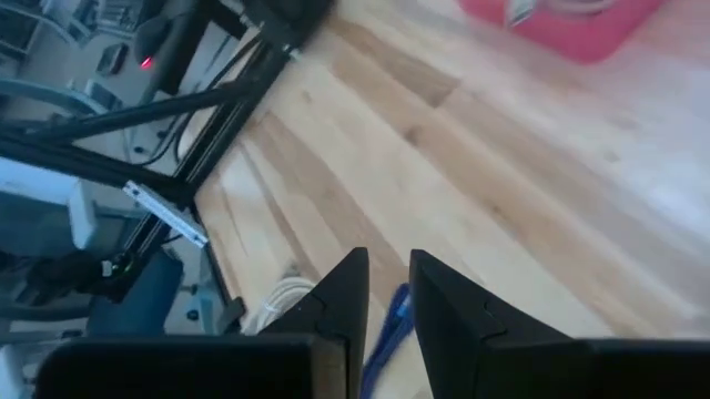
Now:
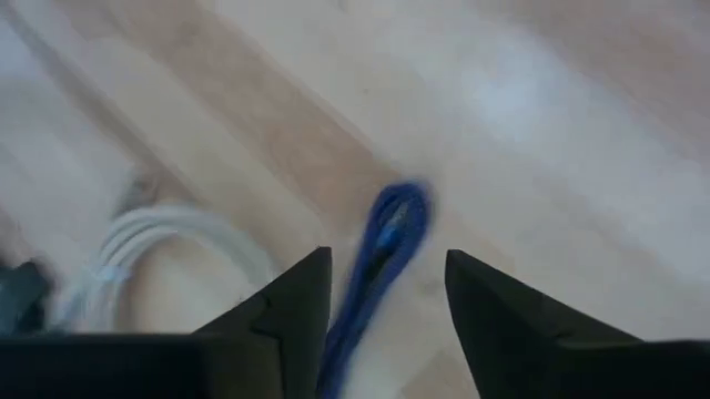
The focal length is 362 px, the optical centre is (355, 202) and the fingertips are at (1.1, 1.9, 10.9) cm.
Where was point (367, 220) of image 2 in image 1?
[394, 301]
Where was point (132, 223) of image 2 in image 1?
[287, 283]
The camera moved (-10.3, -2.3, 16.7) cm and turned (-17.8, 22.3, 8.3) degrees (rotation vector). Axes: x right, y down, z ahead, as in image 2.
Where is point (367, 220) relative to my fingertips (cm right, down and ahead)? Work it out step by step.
Same point in image 1: (394, 301)
Lens distortion: small
Without the rotation = (394, 301) rotated by (17.8, -22.3, -8.3) degrees = (256, 190)
Shift in x = 256 - 367 = -111 px
Pixels from centre = 256 - 355 = -99 px
Depth = (focal length × move right - pixels from centre × move ahead) / shift = (362 × (-10.3) - (-99) × 16.7) / (-111) = (-3728.6 - (-1653.3)) / (-111) = -2075.3 / (-111) = 18.7 cm
Right of the camera = (x - centre x) × depth / focal length = (367 - 355) × 18.7 / 362 = 0.6 cm
Down from the camera = (y - centre y) × depth / focal length = (220 - 202) × 18.7 / 362 = 0.9 cm
Offset = (right, down, depth) - fingertips = (0.6, 0.9, 18.7) - (1.1, 1.9, 10.9) = (-0.5, -1.0, 7.8) cm
Between the fingers? no
